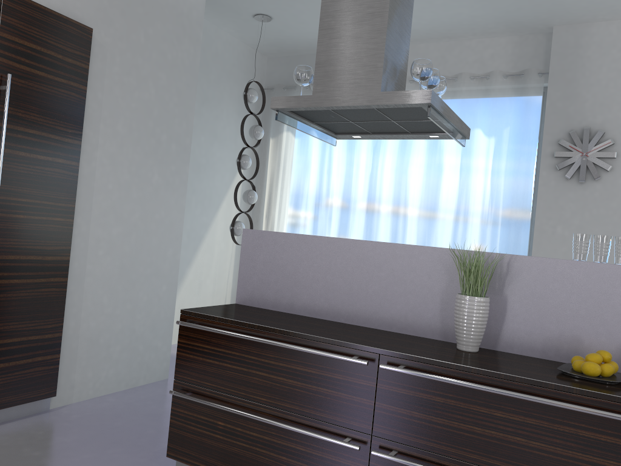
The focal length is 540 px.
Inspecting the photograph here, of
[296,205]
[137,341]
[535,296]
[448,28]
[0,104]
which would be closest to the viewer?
[535,296]

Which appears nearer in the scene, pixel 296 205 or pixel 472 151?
pixel 472 151

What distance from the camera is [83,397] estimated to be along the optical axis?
3.75m

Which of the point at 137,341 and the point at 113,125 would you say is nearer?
the point at 113,125

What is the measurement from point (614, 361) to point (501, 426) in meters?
0.53

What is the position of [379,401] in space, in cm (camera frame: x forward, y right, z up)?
(223, 29, -70)

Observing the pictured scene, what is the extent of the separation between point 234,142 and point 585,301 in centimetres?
479

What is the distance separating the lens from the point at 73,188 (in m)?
3.47

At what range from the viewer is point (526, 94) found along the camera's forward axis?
5.22 meters

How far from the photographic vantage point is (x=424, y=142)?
569 cm

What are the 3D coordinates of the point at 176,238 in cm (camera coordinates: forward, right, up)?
(442, -110, -4)

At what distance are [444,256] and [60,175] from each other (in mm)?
2398

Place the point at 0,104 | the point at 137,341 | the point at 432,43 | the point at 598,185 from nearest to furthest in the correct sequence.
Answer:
the point at 0,104 < the point at 137,341 < the point at 598,185 < the point at 432,43

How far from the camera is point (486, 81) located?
17.9 ft

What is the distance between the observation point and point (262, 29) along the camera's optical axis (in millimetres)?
5902

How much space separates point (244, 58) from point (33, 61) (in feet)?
11.6

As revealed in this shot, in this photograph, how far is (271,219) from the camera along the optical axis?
6.60 m

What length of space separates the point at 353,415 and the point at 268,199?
453cm

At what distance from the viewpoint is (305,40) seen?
6104 mm

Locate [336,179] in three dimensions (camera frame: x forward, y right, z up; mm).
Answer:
(6190, 304, 611)

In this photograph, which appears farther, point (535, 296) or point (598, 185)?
point (598, 185)

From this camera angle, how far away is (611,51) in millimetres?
4859

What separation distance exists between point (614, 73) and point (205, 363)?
4.43 meters
